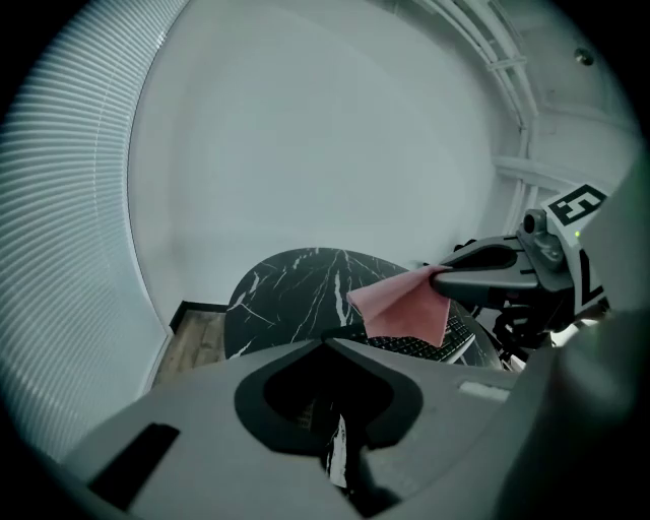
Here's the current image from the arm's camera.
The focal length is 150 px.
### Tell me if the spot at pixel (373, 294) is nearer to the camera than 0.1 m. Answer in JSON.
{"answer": false}

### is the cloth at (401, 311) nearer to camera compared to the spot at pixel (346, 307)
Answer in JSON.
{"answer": true}

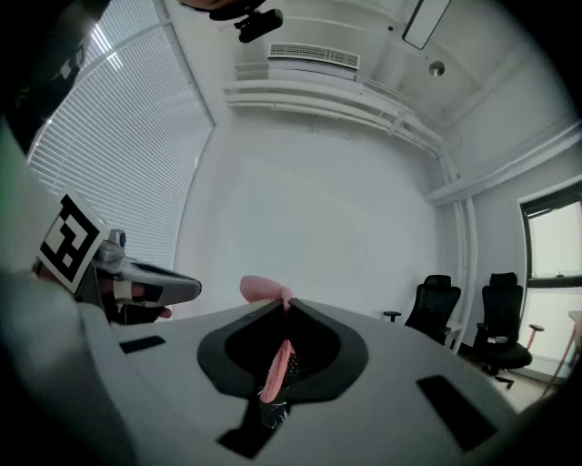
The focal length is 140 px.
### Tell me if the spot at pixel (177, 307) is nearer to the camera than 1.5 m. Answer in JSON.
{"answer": true}

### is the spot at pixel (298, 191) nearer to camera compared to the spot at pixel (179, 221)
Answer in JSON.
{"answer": false}

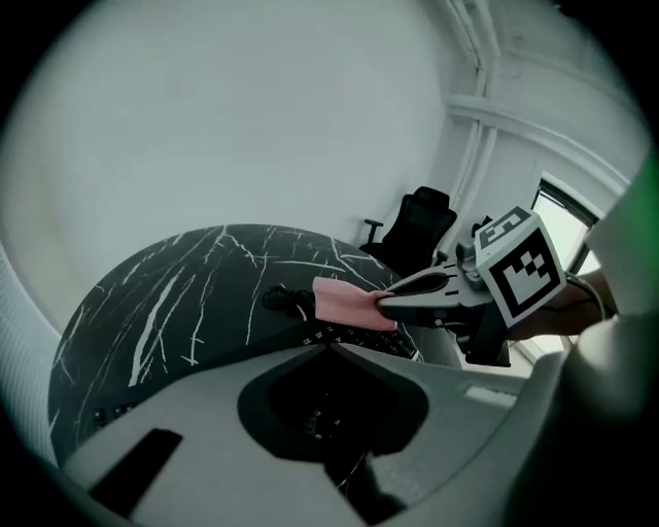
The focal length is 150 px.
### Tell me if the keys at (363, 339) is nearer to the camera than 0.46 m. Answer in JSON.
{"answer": true}

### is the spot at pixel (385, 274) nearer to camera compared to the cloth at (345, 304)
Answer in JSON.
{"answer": false}

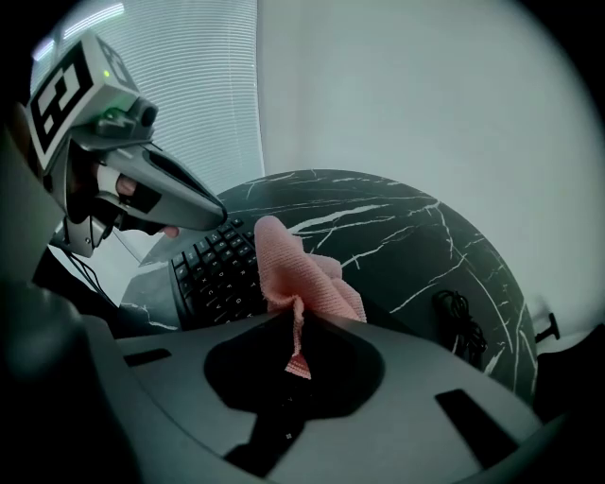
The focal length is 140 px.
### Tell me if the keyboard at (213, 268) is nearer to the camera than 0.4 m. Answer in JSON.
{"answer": true}

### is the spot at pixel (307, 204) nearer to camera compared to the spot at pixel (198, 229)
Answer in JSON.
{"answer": false}

